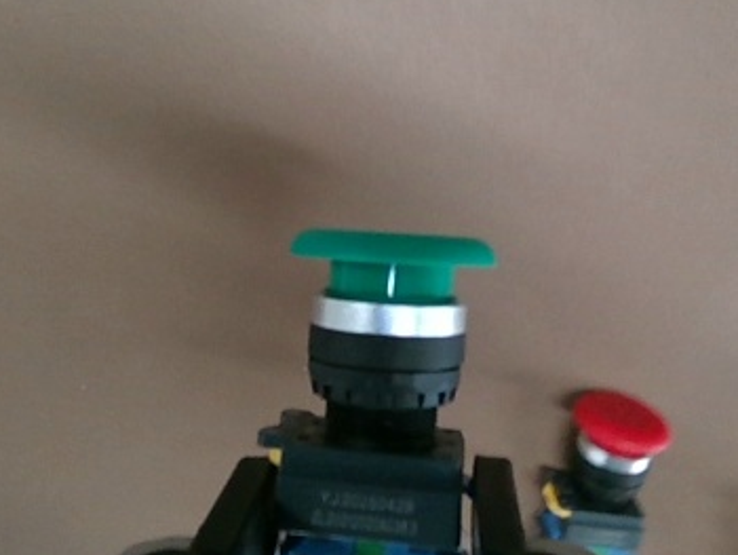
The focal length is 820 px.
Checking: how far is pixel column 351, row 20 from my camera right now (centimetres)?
29.2 centimetres
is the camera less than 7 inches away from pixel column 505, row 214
no
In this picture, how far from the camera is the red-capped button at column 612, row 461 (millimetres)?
314 millimetres
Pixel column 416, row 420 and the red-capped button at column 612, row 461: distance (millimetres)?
188 millimetres
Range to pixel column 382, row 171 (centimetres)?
30.9 centimetres
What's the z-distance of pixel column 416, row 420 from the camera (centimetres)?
15.3 centimetres
